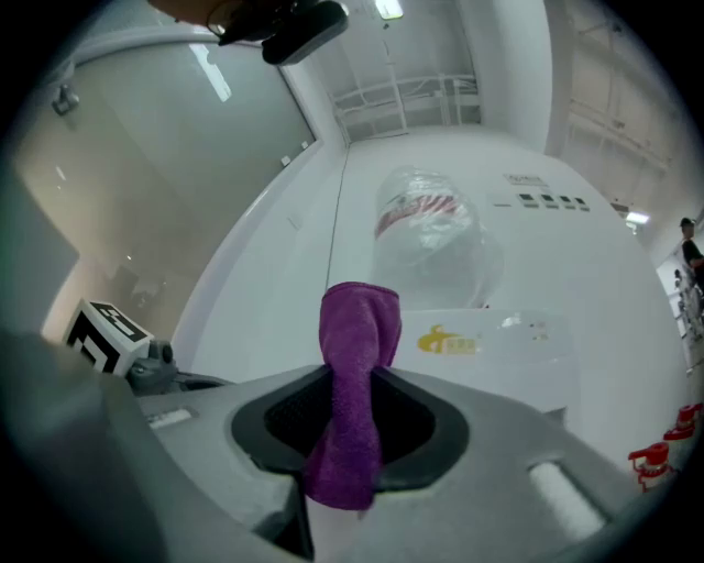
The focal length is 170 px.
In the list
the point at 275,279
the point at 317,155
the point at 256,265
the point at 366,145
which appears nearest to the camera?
the point at 256,265

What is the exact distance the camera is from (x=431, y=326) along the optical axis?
0.499 ft

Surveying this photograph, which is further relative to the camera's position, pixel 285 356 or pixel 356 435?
pixel 285 356

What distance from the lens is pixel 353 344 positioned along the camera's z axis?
101 mm

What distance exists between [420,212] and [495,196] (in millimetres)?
647

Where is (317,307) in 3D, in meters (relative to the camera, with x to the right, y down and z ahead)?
(-0.123, 0.091, 0.565)

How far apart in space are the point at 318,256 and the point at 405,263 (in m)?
0.51

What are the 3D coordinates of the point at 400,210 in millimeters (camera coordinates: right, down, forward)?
(103, -152, 334)

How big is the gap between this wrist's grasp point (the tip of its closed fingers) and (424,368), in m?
0.08

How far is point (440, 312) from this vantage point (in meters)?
0.16

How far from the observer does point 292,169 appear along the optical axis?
0.83m

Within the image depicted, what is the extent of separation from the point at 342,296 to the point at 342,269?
504 millimetres

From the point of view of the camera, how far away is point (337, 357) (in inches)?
3.93

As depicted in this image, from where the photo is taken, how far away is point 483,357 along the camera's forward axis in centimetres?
11.9

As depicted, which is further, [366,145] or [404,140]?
[366,145]

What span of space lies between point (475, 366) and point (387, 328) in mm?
94

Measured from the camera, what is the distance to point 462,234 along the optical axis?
214 mm

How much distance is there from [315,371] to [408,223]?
293 mm

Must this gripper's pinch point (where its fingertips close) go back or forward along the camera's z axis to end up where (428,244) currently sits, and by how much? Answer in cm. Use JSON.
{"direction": "forward", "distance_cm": 14.1}

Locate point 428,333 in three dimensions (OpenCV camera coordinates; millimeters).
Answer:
(73, 51, 149)

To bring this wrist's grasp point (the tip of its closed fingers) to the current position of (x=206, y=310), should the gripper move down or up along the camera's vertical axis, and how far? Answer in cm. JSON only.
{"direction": "down", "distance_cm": 4.1}

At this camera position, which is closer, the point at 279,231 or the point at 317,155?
the point at 279,231

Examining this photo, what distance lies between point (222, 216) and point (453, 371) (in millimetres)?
787

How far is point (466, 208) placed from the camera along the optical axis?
10.50 inches

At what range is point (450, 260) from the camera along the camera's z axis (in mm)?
218

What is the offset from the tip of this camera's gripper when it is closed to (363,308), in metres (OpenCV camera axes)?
(0.014, -0.034, 0.007)

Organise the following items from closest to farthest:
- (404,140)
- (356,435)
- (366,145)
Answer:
(356,435) < (404,140) < (366,145)
